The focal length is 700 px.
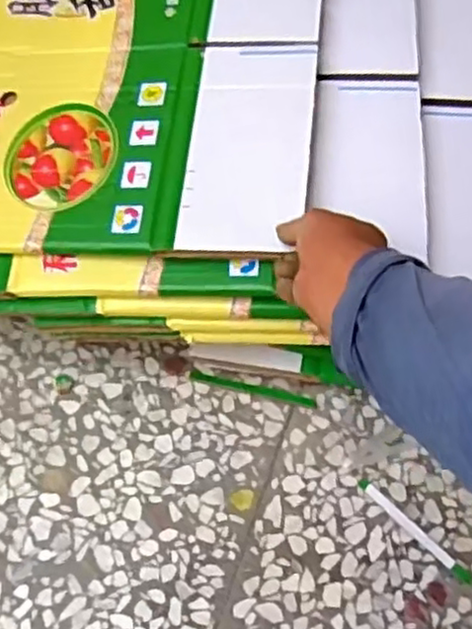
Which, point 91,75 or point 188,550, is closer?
point 188,550

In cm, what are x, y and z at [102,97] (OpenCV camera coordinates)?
(-13.4, -21.8, 70.7)

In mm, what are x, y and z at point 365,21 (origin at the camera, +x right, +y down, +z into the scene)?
(134, -302, 716)

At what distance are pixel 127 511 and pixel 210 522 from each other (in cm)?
8.0

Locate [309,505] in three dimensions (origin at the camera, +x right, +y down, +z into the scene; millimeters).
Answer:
(71, 183, 663)

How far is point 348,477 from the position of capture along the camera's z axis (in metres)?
0.67

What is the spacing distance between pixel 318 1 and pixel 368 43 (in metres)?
0.07

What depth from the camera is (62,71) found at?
28.82 inches

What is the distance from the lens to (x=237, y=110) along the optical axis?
67.4 cm

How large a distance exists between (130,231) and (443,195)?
0.30m

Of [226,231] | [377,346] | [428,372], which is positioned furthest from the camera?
[226,231]

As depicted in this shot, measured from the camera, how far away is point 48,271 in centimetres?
64.4

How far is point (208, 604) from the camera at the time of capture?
2.073 ft

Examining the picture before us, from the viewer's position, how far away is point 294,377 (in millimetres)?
718

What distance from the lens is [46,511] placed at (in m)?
0.67

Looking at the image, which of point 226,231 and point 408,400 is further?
point 226,231

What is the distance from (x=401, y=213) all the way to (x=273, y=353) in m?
0.19

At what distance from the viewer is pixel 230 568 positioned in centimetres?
64.5

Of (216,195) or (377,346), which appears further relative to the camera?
(216,195)

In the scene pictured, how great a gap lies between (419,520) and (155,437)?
267 mm

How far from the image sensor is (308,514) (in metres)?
0.66

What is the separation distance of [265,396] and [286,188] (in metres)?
0.21

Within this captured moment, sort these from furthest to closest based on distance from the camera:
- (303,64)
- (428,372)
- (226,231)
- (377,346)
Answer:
1. (303,64)
2. (226,231)
3. (377,346)
4. (428,372)
